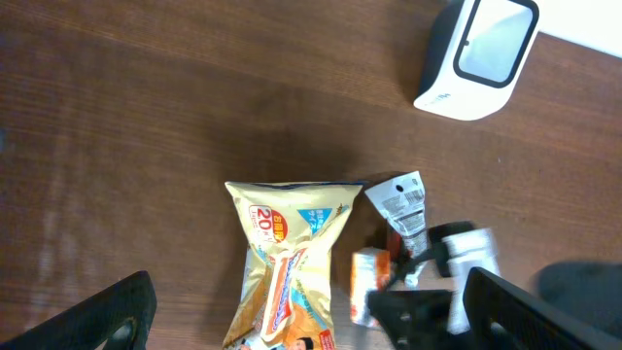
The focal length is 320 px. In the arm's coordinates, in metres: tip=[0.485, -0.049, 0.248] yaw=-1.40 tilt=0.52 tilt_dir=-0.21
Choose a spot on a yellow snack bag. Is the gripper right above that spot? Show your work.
Yellow snack bag: at (294, 214)
Going straight down, the gripper lands at: (266, 219)
Error right in the picture ≈ 0.025 m
Error up in the picture ≈ 0.004 m
Picture right, in the arm's axes = (cos(yaw), sin(yaw)) = (cos(-1.40), sin(-1.40)) = (0.170, -0.985)
Picture up, in the arm's axes = (-sin(yaw), cos(yaw)) = (0.985, 0.170)
Move = error right × picture right + error up × picture up = 0.025 × (0.170, -0.985) + 0.004 × (0.985, 0.170) = (0.008, -0.024) m
Target = tip + move = (0.485, -0.049) + (0.008, -0.024) = (0.493, -0.073) m
Distance to move = √(0.008² + (-0.024)²) = 0.025 m
Lined up (within 0.02 m)? 0.025 ≥ 0.02, so no
